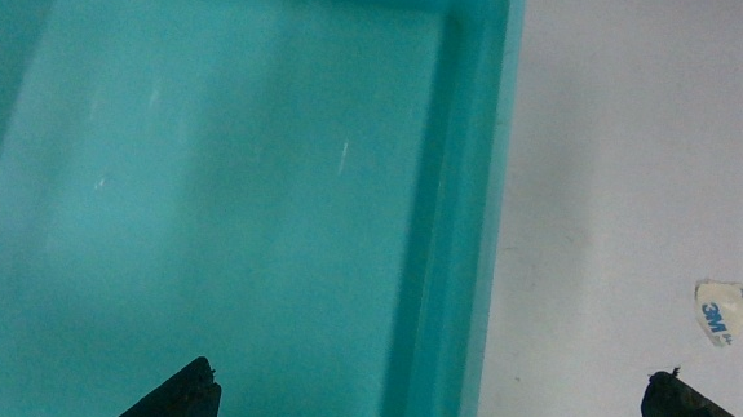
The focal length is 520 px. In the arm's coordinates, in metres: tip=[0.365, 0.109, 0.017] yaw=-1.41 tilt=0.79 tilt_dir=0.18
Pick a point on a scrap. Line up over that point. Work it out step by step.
Scrap: at (732, 309)
Spot straight below the gripper: (413, 386)
Error right in the image ≈ 0.135 m
Error up in the image ≈ 0.034 m
Image right, in the arm's axes = (cos(yaw), sin(yaw)) = (cos(-1.41), sin(-1.41)) = (0.160, -0.987)
Image up, in the arm's axes = (-sin(yaw), cos(yaw)) = (0.987, 0.160)
Move = error right × image right + error up × image up = 0.135 × (0.160, -0.987) + 0.034 × (0.987, 0.160) = (0.055, -0.128) m
New position = tip + move = (0.365, 0.109) + (0.055, -0.128) = (0.420, -0.019) m
Length of the move = √(0.055² + (-0.128)²) = 0.139 m
Lined up already (within 0.02 m)? 0.139 ≥ 0.02, so no
